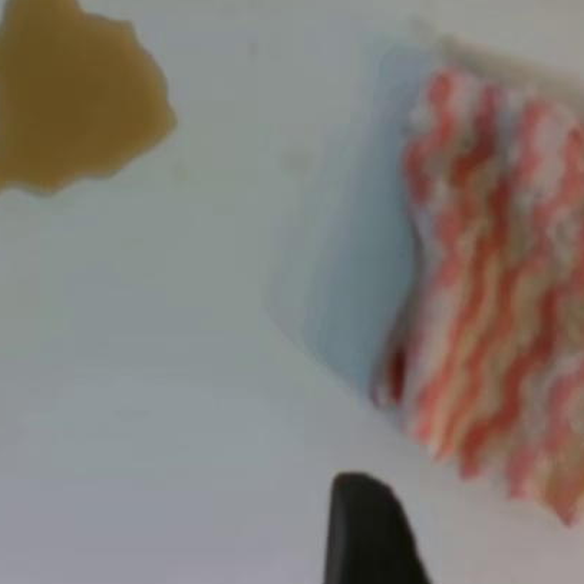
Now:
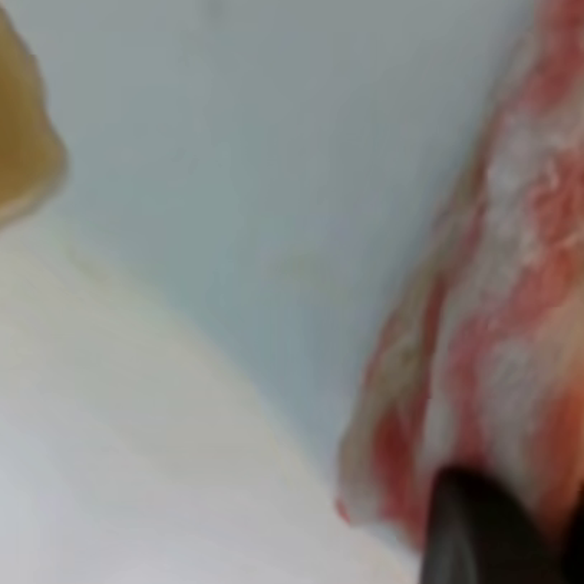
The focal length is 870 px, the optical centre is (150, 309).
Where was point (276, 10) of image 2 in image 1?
[262, 31]
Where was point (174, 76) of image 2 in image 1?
[211, 64]
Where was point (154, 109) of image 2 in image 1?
[200, 81]
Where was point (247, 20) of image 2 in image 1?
[248, 36]
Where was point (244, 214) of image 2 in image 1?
[246, 133]
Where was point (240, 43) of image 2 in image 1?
[244, 47]
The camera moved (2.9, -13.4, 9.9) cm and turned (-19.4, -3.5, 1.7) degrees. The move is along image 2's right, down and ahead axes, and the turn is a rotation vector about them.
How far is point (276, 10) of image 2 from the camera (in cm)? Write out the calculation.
In image 1: (262, 31)
Lens distortion: small
Corrected for the turn = (262, 31) rotated by (19.4, 3.5, -1.7) degrees = (330, -360)
Parallax in y = -360 − 10 = -370 px
Pixels from centre = -360 − 309 = -669 px
Depth = (focal length × move down − pixels from centre × move ahead) / parallax = (870 × (-13.4) − (-669) × 9.9) / (-370) = (-11658 − (-6623.1)) / (-370) = -5034.9 / (-370) = 13.6 cm
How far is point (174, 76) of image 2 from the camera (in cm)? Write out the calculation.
In image 1: (211, 64)
Lens distortion: small
Corrected for the turn = (211, 64) rotated by (19.4, 3.5, -1.7) degrees = (267, -309)
Parallax in y = -309 − 76 = -385 px
Pixels from centre = -309 − 309 = -618 px
Depth = (focal length × move down − pixels from centre × move ahead) / parallax = (870 × (-13.4) − (-618) × 9.9) / (-385) = (-11658 − (-6118.2)) / (-385) = -5539.8 / (-385) = 14.4 cm
